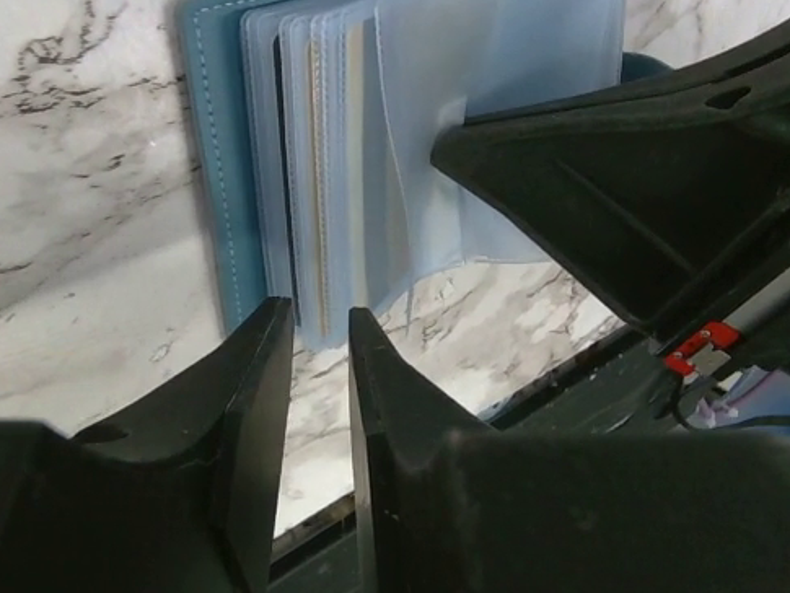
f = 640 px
<question>Must the jaws be moved left so they line up with the small blue card holder @ (212, 13)?</question>
<answer>yes</answer>
<question>If we only count the gripper's forward direction, how far is the small blue card holder @ (212, 13) from the fingertips, in centimetres? Tell me briefly.</question>
<answer>5.2 centimeters along the approach axis.</answer>
